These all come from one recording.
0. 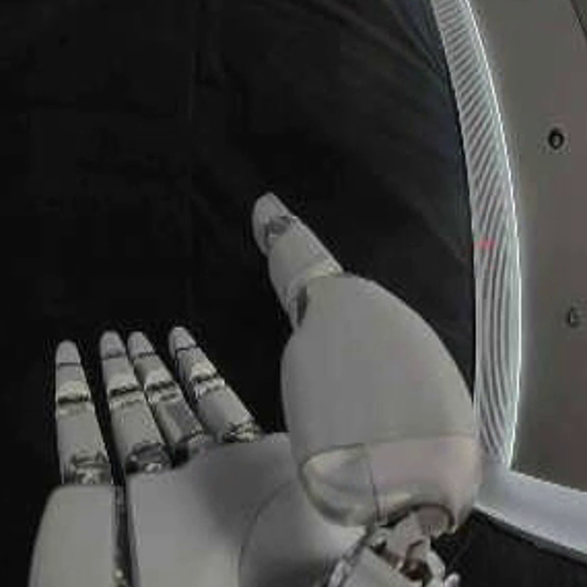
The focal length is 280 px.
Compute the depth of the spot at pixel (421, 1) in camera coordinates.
99.5 centimeters or so.
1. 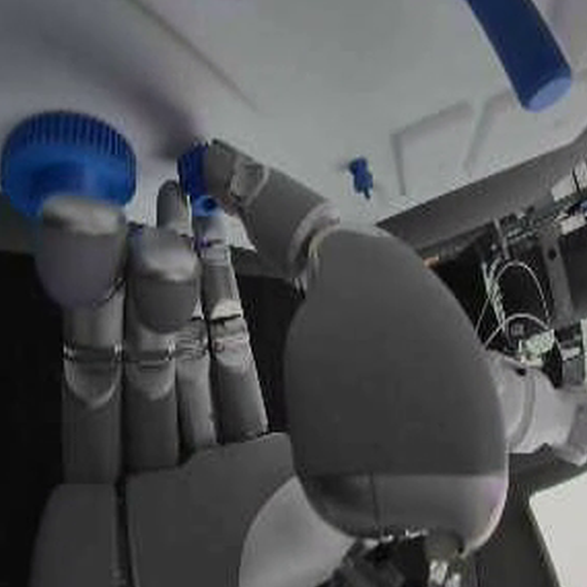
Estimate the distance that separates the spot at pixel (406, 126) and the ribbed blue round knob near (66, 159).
Straight line: 17.1 centimeters.
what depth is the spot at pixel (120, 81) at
Roughly 7.0 centimeters.
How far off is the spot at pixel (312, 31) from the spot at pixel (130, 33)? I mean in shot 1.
Around 5.7 centimeters.
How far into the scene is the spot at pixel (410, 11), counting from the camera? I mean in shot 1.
Around 7.2 centimeters.
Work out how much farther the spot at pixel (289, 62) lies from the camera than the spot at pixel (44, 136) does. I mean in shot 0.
Approximately 26.5 centimeters.
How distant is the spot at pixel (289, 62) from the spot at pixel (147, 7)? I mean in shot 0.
Around 40.4 centimeters, point to point.
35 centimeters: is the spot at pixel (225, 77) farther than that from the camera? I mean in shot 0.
Yes.
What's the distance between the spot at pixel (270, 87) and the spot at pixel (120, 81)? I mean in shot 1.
Estimated: 5.6 centimeters.
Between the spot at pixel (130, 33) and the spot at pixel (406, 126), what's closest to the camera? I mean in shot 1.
The spot at pixel (130, 33), by the look of it.
